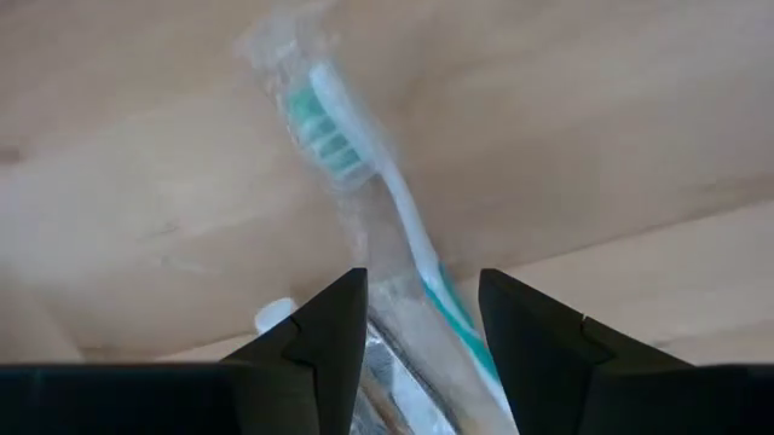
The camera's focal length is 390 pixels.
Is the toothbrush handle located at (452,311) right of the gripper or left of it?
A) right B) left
A
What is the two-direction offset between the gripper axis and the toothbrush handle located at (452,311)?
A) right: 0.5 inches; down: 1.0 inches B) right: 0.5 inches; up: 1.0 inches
A
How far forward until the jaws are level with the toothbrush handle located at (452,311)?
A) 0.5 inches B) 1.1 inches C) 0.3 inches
B
